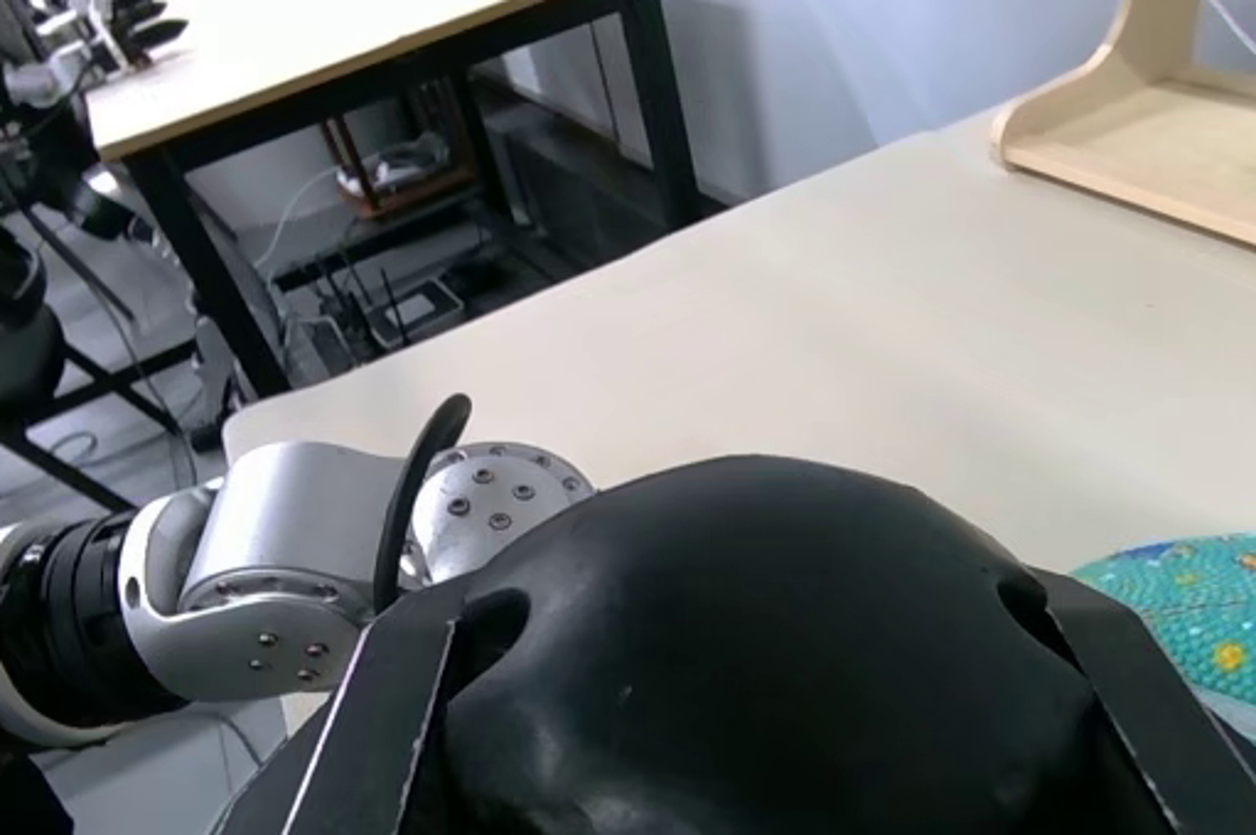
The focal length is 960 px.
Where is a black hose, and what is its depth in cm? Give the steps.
Pixel: (443, 431)
Edges: (371, 603), (455, 396)
Apparent span = sqrt((455 - 371)^2 + (603 - 396)^2) = 223 px
Physical span ≈ 6.3 cm
Depth = focal length * physical span / apparent span = 960 * 6.3 / 223 = 27.1 cm
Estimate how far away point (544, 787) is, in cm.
6.1
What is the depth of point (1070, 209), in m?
0.60
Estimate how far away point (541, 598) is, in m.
0.07
